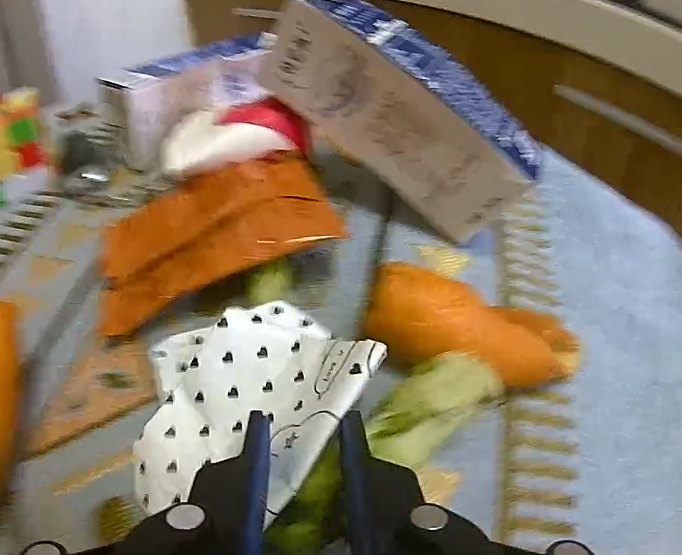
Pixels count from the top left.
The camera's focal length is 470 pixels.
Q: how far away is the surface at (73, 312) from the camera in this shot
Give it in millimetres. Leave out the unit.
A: 187
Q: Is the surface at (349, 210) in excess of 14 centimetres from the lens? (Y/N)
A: Y.
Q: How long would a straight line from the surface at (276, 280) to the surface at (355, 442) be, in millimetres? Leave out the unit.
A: 94
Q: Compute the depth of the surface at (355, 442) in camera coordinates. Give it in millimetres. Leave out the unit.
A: 104
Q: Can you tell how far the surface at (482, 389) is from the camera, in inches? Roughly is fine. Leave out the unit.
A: 5
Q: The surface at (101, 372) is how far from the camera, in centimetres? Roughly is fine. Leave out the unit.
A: 17
